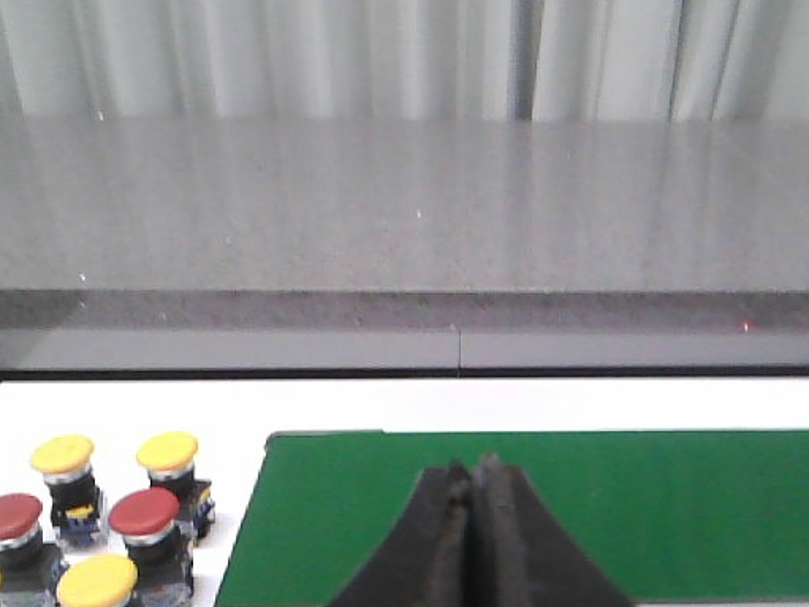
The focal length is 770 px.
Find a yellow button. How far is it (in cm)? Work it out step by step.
Pixel: (100, 580)
Edge pixels: (59, 583), (135, 583)
Apparent span = 135 - 59 = 76 px
Physical span ≈ 3.8 cm
Depth = focal length × physical span / apparent span = 770 × 3.8 / 76 = 38.5 cm
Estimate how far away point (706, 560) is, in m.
0.43
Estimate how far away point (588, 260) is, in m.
0.72
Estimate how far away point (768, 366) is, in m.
0.72
